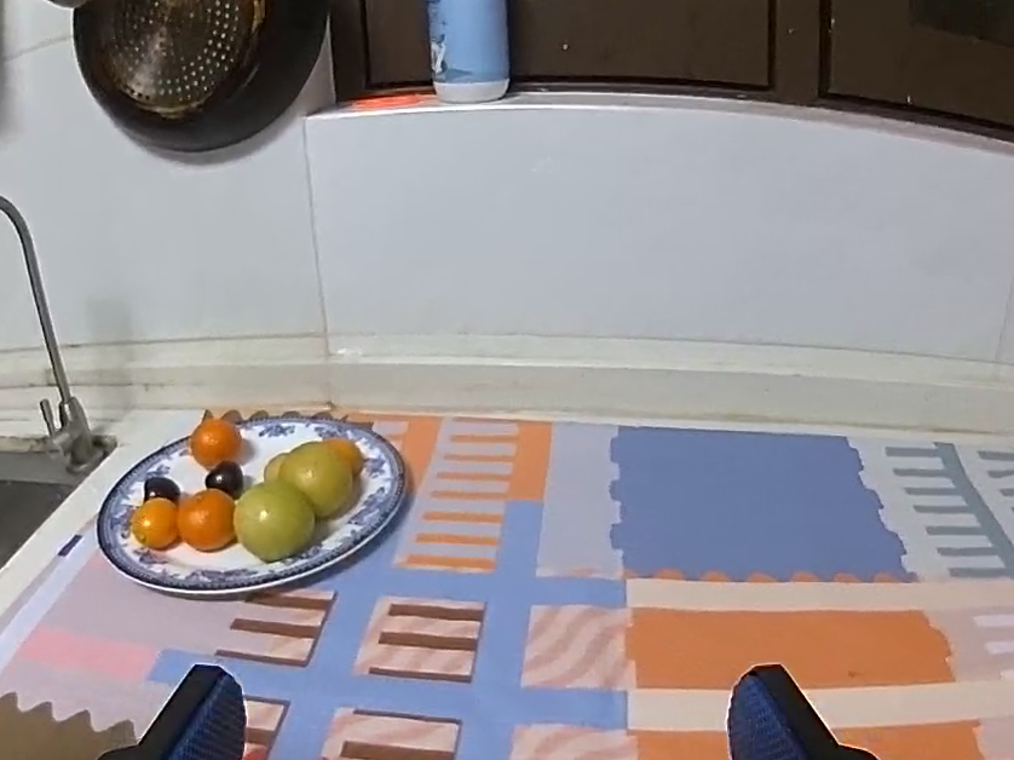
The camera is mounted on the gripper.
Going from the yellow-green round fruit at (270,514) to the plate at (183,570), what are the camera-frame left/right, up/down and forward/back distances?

Left: 5.8 centimetres / down: 3.5 centimetres / forward: 0.1 centimetres.

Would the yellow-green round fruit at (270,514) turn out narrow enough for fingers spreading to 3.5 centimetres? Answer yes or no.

No.

